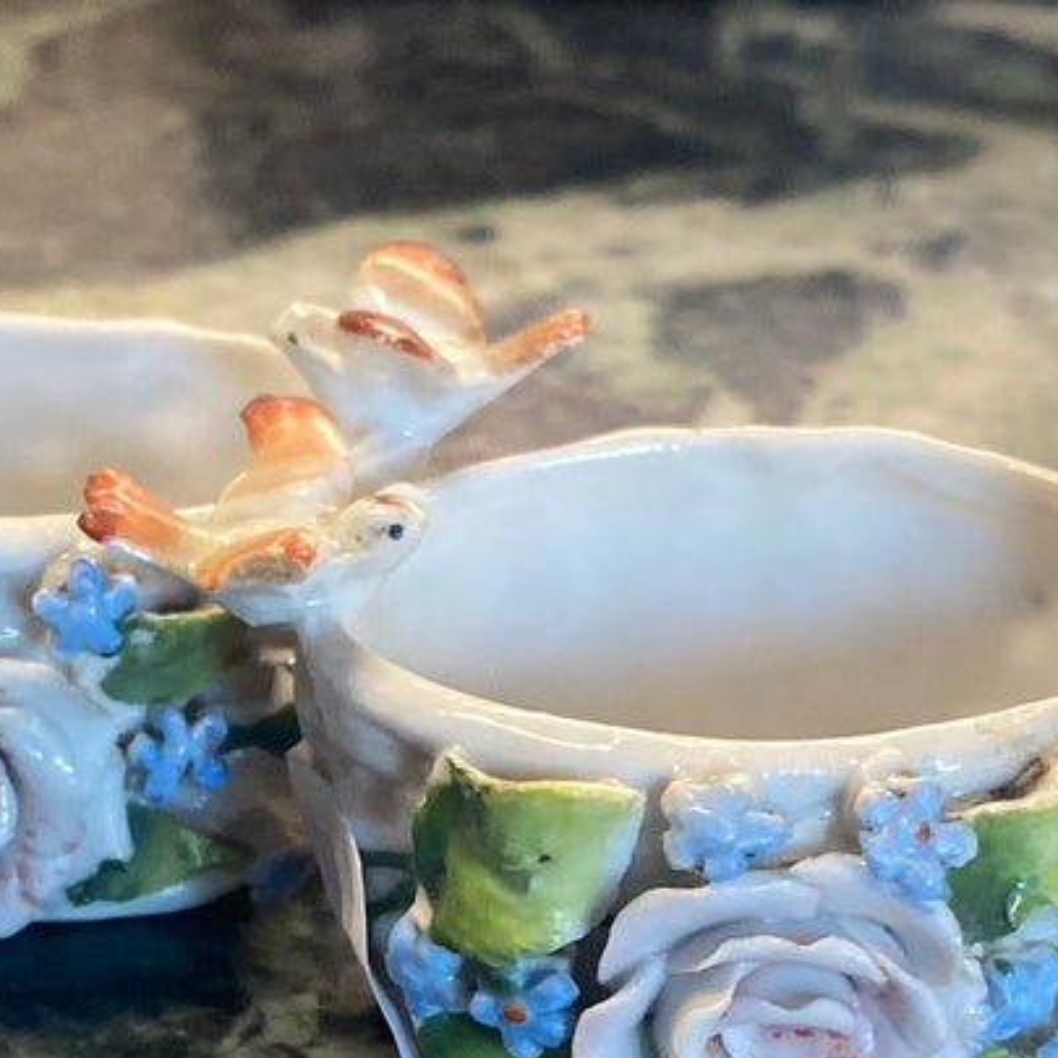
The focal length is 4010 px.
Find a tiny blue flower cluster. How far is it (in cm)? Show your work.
Location: (481, 991)
Edges: (385, 957), (570, 1022)
Apparent span = √((570 − 385)² + (1022 − 957)²) = 196 px
Physical span ≈ 1.4 cm
Distance = focal length × physical span ÷ apparent span = 4010 × 1.4 ÷ 196 = 28.6 cm
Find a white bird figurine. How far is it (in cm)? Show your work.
Location: (265, 521)
Edges: (82, 526), (421, 513)
Apparent span = √((421 − 82)² + (526 − 513)²) = 339 px
Physical span ≈ 2.5 cm
Distance = focal length × physical span ÷ apparent span = 4010 × 2.5 ÷ 339 = 29.6 cm
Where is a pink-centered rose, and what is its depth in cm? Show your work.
Location: (777, 1004)
Edges: (578, 1035), (980, 978)
Apparent span = √((980 − 578)² + (1035 − 978)²) = 406 px
Physical span ≈ 2.9 cm
Distance = focal length × physical span ÷ apparent span = 4010 × 2.9 ÷ 406 = 28.6 cm
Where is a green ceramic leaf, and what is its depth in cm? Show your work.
Location: (518, 858)
Edges: (419, 879), (636, 834)
Apparent span = √((636 − 419)² + (879 − 834)²) = 222 px
Physical span ≈ 1.6 cm
Distance = focal length × physical span ÷ apparent span = 4010 × 1.6 ÷ 222 = 28.9 cm
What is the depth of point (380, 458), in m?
0.321
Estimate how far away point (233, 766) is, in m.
0.326
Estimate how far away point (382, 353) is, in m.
0.315
